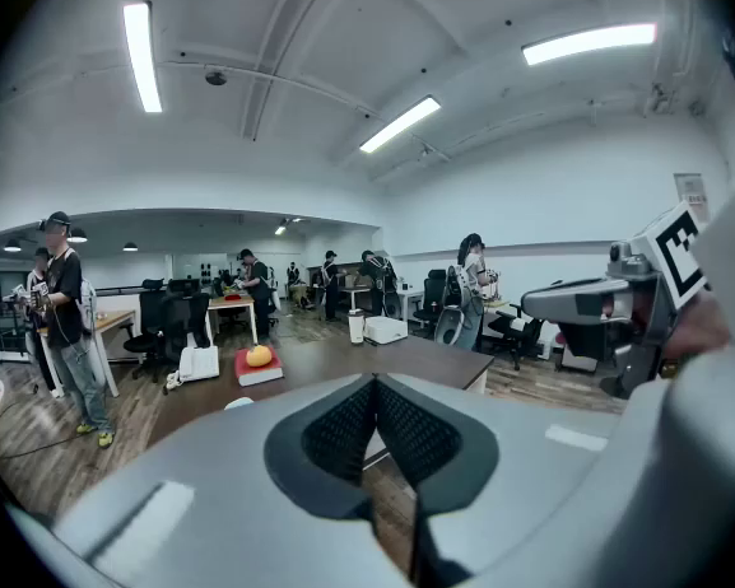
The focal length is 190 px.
Let me know the depth of the spot at pixel (231, 210). Reply in plain English.

That's 2.49 m.

Is the spot at pixel (335, 322) farther from the camera than the spot at pixel (303, 195)?

Yes

If I'm looking through this camera, how far away is the spot at pixel (364, 298)? Reply in plain English.

Somewhere near 4.89 m.

How far does the camera sit from the spot at pixel (522, 172)? Reply in plain English.

It's roughly 1.93 m from the lens.

